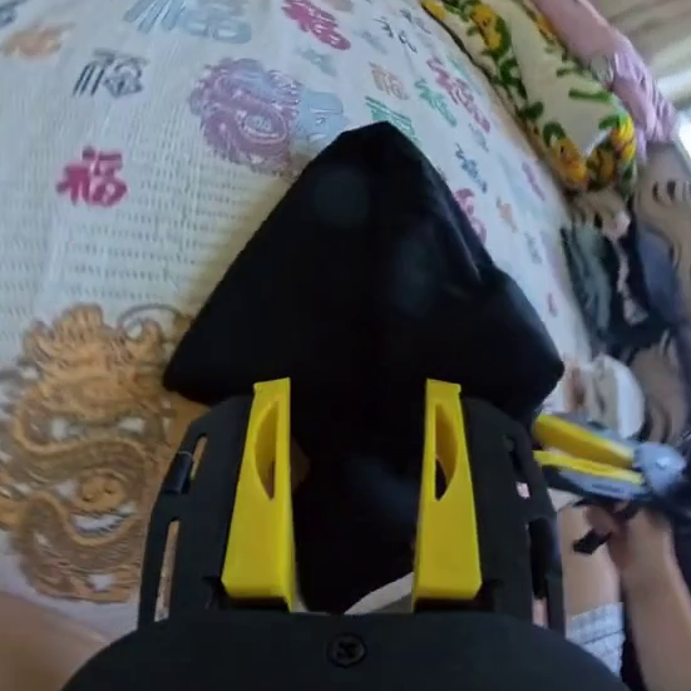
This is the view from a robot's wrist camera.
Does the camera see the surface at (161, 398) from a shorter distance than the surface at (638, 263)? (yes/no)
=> Yes.
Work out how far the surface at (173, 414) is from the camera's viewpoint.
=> 20.2 centimetres.
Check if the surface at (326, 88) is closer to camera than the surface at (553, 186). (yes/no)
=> Yes.
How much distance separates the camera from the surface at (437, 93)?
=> 60.2 centimetres.
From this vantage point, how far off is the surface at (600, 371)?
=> 60.9 centimetres.
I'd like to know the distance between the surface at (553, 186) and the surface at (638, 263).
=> 52.4 centimetres.
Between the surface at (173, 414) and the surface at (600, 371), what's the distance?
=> 75.0 centimetres.
